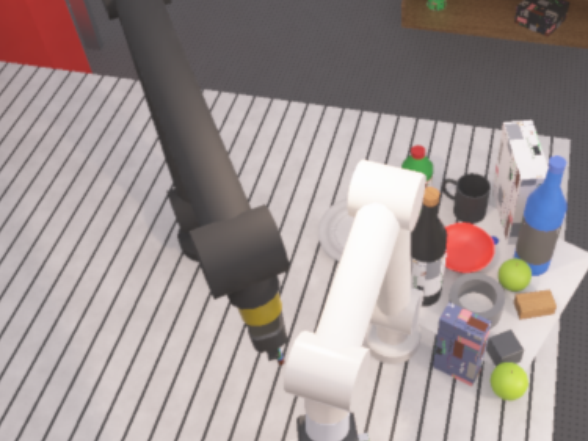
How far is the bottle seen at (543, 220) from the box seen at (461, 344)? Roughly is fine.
1 foot
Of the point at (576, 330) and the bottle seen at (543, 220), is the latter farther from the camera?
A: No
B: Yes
A
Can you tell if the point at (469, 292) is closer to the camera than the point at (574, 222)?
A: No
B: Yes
B
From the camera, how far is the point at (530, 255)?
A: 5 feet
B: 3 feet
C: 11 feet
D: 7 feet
A
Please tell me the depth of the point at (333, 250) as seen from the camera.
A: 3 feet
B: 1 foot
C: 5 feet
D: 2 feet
C
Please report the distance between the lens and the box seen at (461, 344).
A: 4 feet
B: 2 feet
A
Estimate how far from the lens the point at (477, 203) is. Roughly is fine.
5 feet
